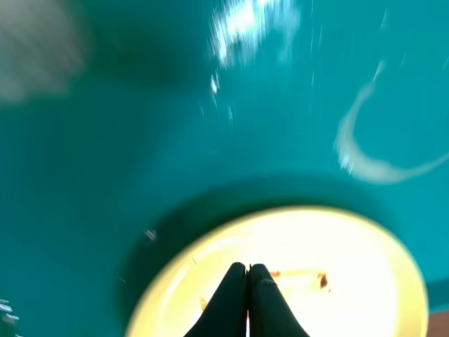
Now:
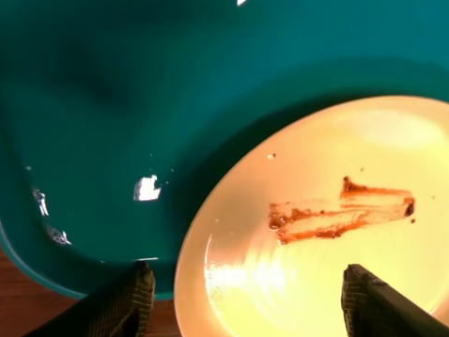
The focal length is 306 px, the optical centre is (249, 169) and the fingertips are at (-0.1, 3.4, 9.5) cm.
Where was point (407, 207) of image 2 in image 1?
[321, 280]
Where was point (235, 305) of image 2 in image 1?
out of view
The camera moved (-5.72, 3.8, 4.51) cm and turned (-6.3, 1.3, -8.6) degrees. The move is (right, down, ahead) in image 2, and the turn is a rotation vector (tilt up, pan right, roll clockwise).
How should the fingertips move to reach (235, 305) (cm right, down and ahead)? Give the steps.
Match in image 1: out of view, so can't triangulate
Estimated depth ≈ 17.2 cm
Right of the camera = (x - centre x) * depth / focal length = (235 - 249) * 17.2 / 306 = -0.8 cm
Down from the camera = (y - centre y) * depth / focal length = (305 - 169) * 17.2 / 306 = 7.6 cm
Offset = (right, down, depth) - fingertips = (-0.8, 7.6, 17.2) - (-0.1, 3.4, 9.5) = (-0.7, 4.2, 7.7) cm
Would closing now pinch that exact spot? no
